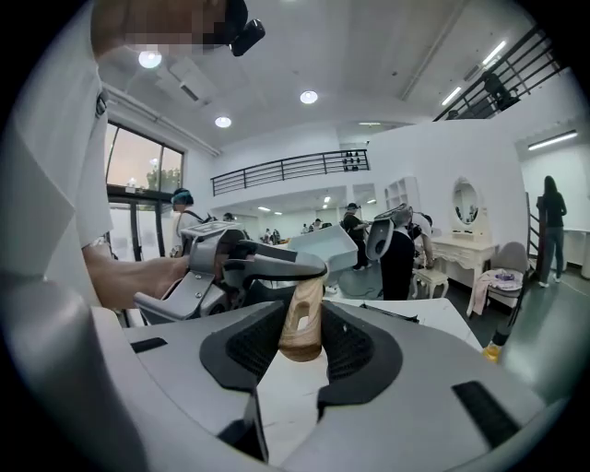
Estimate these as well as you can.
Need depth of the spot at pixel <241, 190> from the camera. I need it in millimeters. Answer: 4864 mm
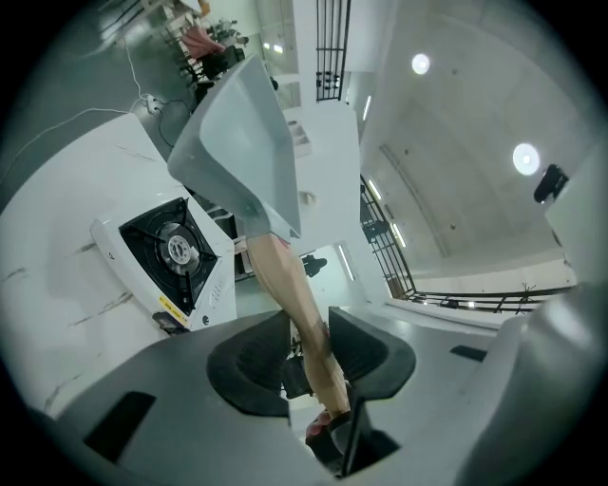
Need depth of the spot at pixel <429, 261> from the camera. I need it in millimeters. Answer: 4830 mm
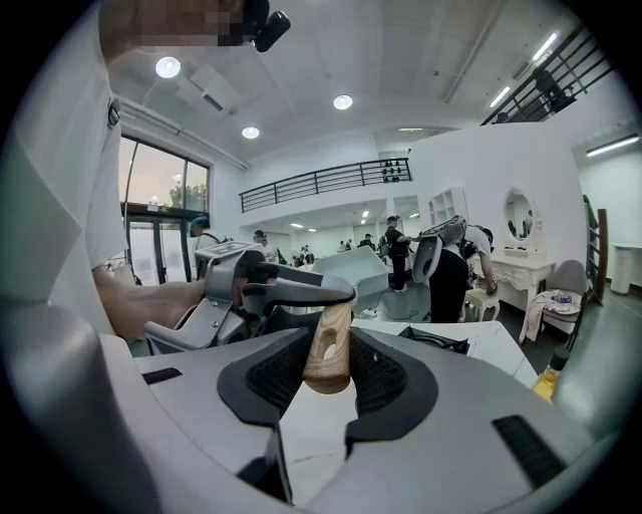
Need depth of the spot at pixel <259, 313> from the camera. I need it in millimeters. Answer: 150 mm
